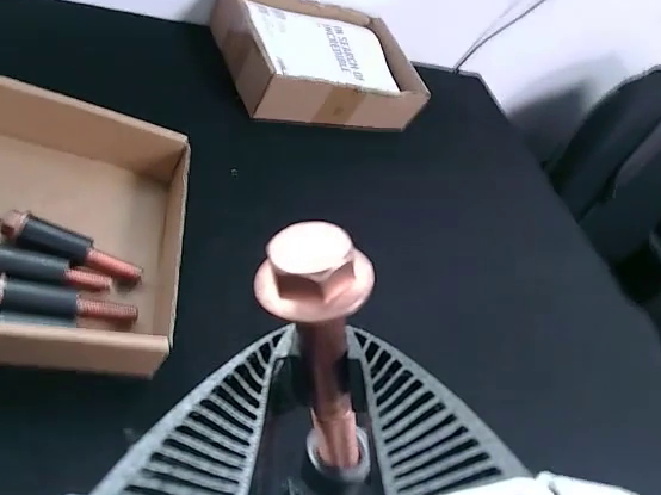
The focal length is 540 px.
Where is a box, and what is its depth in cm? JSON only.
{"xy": [275, 97], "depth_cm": 45.1}
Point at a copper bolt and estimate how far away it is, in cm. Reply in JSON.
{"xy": [314, 280], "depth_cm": 10.3}
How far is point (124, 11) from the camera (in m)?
0.45
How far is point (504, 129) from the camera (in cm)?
68.3
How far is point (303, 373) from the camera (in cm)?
12.3
